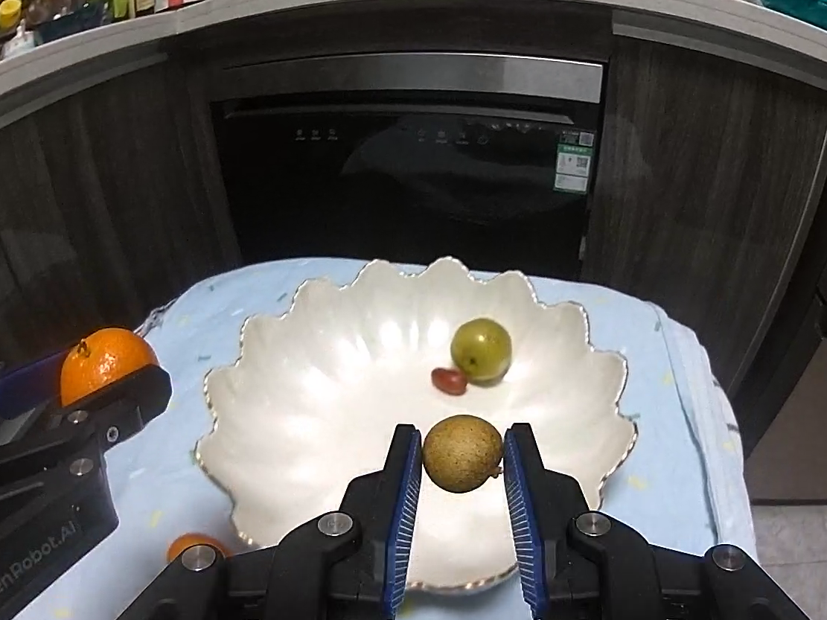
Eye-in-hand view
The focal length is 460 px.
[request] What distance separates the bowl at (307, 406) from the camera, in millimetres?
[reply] Around 341 mm.
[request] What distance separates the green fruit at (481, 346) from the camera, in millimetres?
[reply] Around 347 mm.
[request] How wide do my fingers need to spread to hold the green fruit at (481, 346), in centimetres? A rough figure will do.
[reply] Around 5 cm.
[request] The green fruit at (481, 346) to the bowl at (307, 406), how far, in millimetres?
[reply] Around 144 mm.
